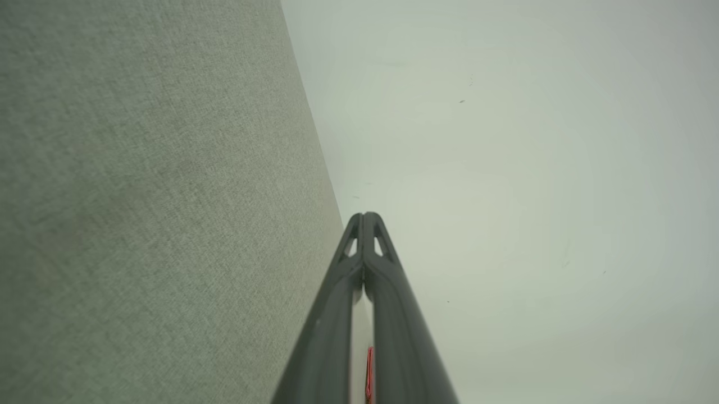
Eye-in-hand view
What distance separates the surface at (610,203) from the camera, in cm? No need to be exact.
The surface at (610,203) sits about 51 cm away.
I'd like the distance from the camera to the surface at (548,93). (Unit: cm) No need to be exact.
That's 44 cm.
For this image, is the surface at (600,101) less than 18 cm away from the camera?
no
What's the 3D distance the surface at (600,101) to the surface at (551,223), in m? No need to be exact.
Around 0.23 m.
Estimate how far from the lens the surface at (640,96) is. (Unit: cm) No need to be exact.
The depth is 42 cm.
